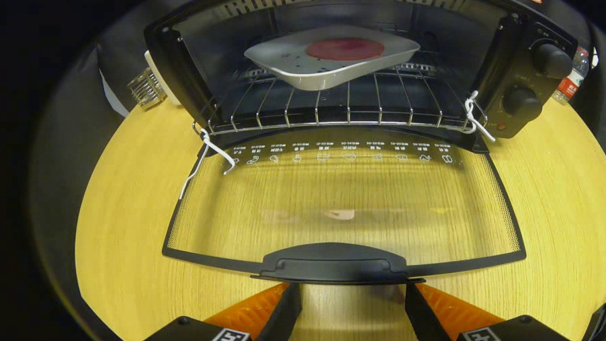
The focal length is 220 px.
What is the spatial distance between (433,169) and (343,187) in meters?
0.082

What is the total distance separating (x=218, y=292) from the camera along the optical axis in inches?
5.56

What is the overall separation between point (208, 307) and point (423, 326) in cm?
16.2

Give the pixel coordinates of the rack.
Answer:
(344, 107)

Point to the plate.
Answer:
[330, 57]

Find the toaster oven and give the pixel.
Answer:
(525, 70)

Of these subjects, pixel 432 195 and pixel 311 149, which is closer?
pixel 432 195

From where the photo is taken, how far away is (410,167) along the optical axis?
0.173 meters

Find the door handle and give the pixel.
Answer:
(334, 263)

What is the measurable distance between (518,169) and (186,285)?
0.357m

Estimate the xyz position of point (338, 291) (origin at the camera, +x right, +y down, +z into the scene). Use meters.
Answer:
(0.020, 0.095, 0.125)

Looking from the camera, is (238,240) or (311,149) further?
(311,149)

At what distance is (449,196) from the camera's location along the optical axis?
0.144 metres

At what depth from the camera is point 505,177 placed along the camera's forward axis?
0.141 meters

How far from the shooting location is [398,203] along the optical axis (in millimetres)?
151

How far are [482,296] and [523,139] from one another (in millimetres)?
230

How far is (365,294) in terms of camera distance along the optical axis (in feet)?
0.390

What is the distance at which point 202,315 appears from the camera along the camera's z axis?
12.7cm

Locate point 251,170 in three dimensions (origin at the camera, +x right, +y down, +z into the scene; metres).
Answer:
(-0.051, -0.001, 0.210)

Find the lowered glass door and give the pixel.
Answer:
(344, 198)

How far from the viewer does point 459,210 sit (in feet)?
0.442
